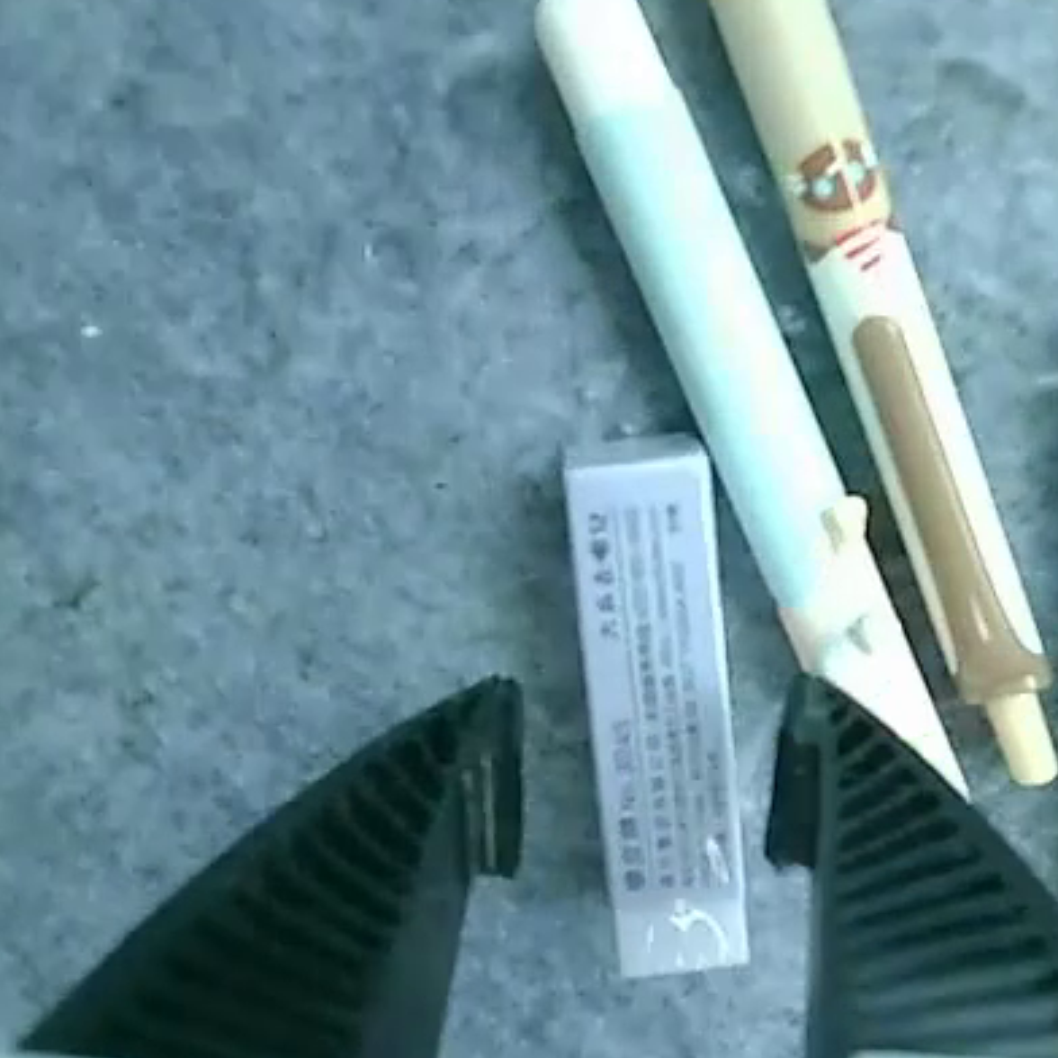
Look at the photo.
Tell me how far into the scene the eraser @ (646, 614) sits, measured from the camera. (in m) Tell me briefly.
Along the camera's viewing axis, the eraser @ (646, 614) is 0.132 metres out.
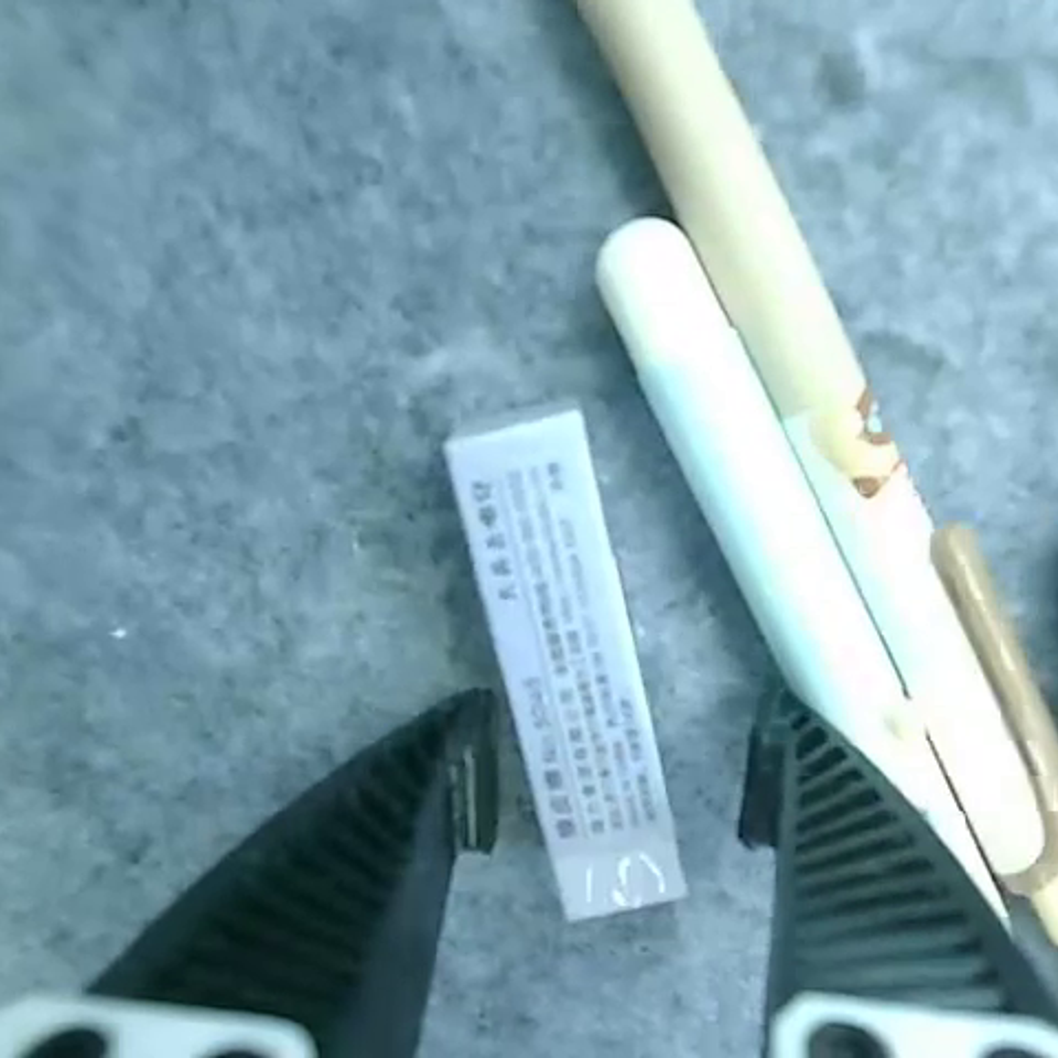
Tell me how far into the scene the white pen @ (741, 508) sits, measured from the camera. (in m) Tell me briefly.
Along the camera's viewing axis, the white pen @ (741, 508) is 0.115 metres out.
